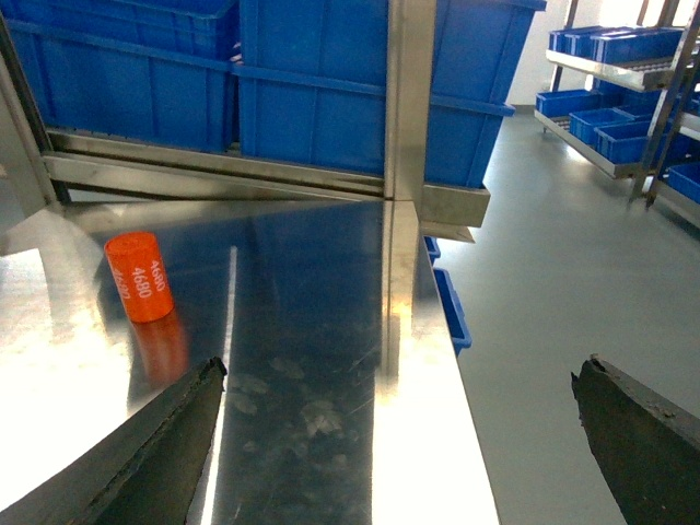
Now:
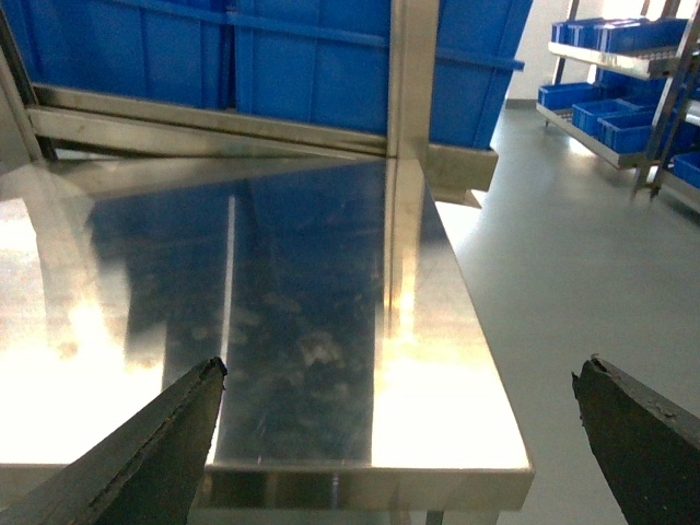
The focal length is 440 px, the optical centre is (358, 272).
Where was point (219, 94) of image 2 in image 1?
[223, 136]
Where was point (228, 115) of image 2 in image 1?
[232, 158]
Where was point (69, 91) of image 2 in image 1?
[82, 137]
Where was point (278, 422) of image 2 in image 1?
[286, 496]
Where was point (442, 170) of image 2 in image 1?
[436, 207]
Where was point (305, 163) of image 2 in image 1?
[306, 206]
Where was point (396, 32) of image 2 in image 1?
[392, 86]
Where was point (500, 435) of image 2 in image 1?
[478, 508]
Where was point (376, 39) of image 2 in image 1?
[374, 89]
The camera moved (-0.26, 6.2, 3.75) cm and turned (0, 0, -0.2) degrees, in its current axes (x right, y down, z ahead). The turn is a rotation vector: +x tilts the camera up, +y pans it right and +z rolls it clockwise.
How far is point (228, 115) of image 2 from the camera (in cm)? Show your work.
Same point in image 1: (232, 158)
Lens distortion: small
Corrected for the turn = (232, 158) rotated by (0, 0, 0.2) degrees = (232, 158)
Disparity in y = 158 - 115 = 43 px
Pixels from centre = 158 - 272 = -114 px
Depth = (focal length · move down - pixels from centre · move ahead) / disparity = (440 · 6.2 - (-114) · 3.75) / 43 = (2728 - (-427.5)) / 43 = 3155.5 / 43 = 73.4 cm
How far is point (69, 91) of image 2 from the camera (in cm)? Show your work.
Same point in image 1: (82, 137)
Lens distortion: small
Corrected for the turn = (82, 137) rotated by (0, 0, 0.2) degrees = (82, 136)
Disparity in y = 136 - 91 = 45 px
Pixels from centre = 136 - 272 = -136 px
Depth = (focal length · move down - pixels from centre · move ahead) / disparity = (440 · 6.2 - (-136) · 3.75) / 45 = (2728 - (-510)) / 45 = 3238 / 45 = 72.0 cm
